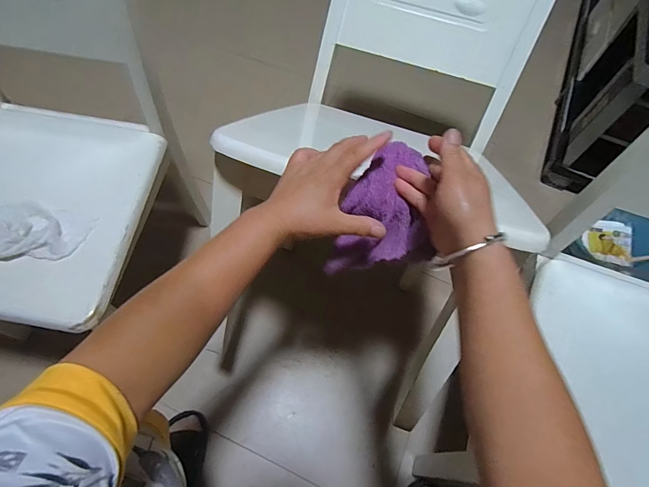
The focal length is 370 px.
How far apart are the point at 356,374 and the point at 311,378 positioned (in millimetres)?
112

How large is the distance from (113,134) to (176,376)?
0.58m

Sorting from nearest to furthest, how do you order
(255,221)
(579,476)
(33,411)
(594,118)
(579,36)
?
(33,411) < (579,476) < (255,221) < (594,118) < (579,36)

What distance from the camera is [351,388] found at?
2.954 ft

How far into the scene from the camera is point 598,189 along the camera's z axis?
55.2 centimetres

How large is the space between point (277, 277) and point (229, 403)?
33.6 centimetres

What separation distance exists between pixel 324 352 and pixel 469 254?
679 millimetres

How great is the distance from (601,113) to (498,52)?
0.58 m

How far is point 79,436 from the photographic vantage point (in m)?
0.24

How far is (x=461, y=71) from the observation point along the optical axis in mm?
743

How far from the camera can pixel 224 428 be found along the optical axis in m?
0.82

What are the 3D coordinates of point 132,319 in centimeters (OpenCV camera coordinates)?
(-16.3, 6.5, 30.1)

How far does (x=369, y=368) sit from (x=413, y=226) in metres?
0.60

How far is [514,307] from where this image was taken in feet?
1.00

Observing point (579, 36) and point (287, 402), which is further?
point (579, 36)

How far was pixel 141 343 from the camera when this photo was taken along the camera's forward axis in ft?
0.96

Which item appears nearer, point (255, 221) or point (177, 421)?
point (255, 221)

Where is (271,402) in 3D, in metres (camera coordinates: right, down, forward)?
(-0.128, 0.380, 0.865)

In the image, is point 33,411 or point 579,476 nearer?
point 33,411

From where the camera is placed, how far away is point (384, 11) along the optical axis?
0.72 metres

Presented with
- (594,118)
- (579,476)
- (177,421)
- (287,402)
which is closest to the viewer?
(579,476)

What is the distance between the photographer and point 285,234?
0.37 meters

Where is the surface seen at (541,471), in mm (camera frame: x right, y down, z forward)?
(154, 162, 266)
